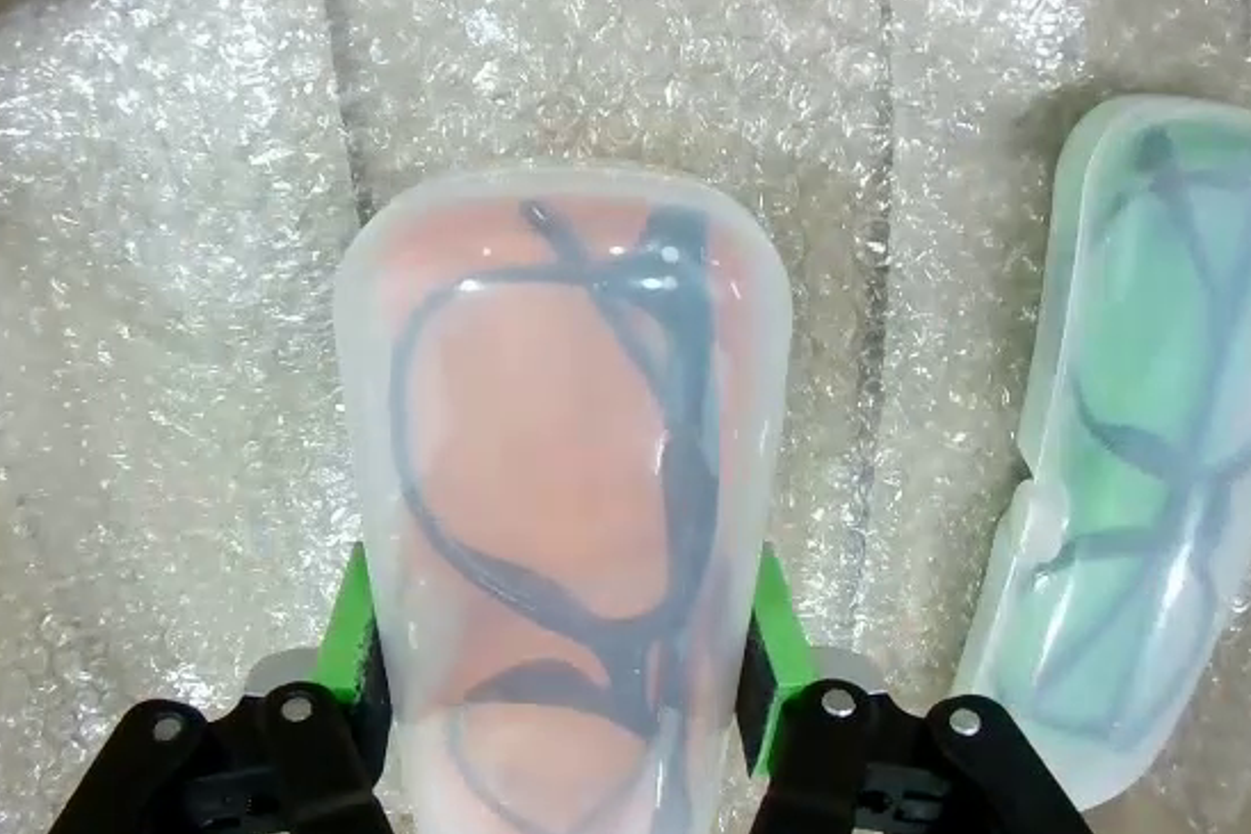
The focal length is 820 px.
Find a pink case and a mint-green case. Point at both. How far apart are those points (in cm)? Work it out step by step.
Pink case: pixel (553, 515), depth ≈ 11.2 cm
Mint-green case: pixel (1156, 421), depth ≈ 12.6 cm
Difference across the image ≈ 11.2 cm
Depth difference = 12.6 − 11.2 = 1.4 cm
Distance = √(difference across the image² + depth difference²) = √(11.2² + 1.4²) = 11.3 cm
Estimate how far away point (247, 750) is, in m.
0.09
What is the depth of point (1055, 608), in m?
0.15
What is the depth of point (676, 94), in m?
0.14
